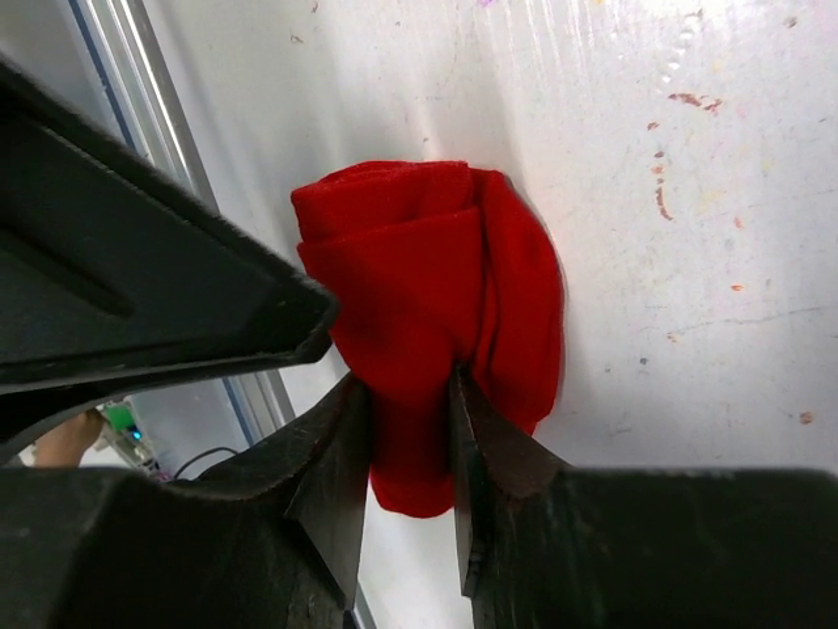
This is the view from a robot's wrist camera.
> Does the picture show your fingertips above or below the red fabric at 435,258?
Below
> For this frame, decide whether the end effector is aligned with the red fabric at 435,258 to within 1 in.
Nope
